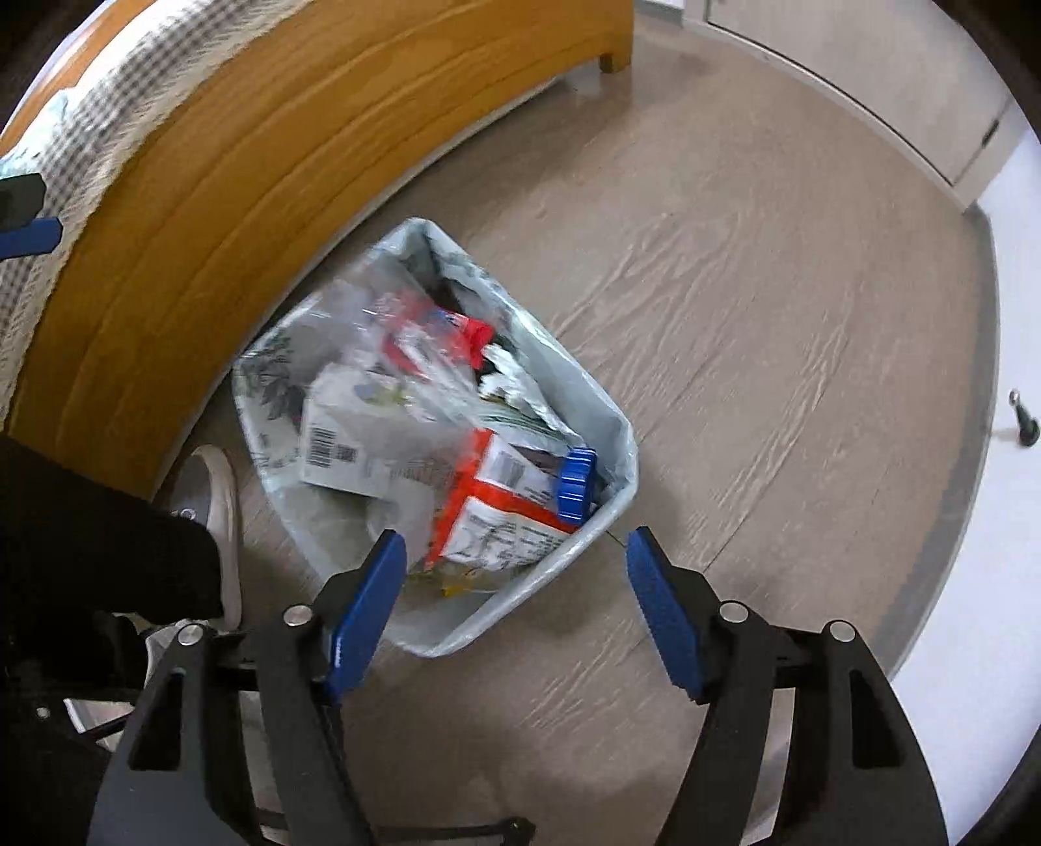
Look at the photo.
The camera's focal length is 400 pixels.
<question>How far from the camera would you say the blue ridged cap is? Use millimeters. No need to be exact.</question>
<answer>256 millimetres</answer>
<question>For a two-finger grasp, how wide is the blue ridged cap? Use millimeters. No need to be exact.</question>
<answer>28 millimetres</answer>
<question>Measure longest side of the blue ridged cap. Use millimeters. No need to be exact.</question>
<answer>52 millimetres</answer>
<question>What's the depth of the trash bin in this frame? Use millimeters. No need to be exact.</question>
<answer>210 millimetres</answer>
<question>What depth would a depth sensor at the camera report for the light shoe? Use millimeters. No need to be exact.</question>
<answer>428 millimetres</answer>
